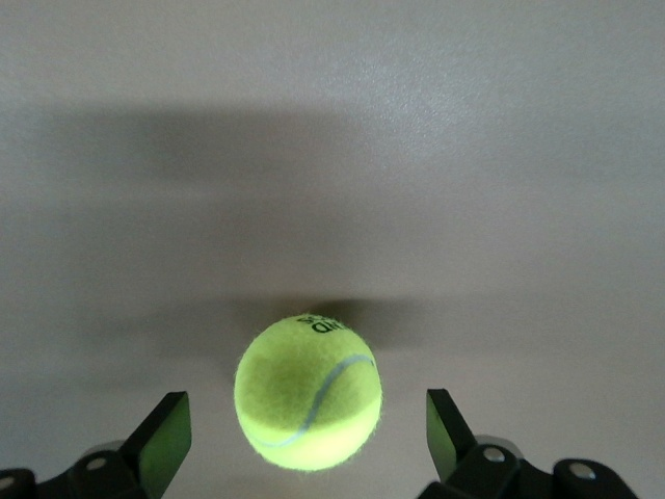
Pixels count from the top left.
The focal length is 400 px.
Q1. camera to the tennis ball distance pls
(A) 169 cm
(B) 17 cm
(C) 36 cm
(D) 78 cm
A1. B

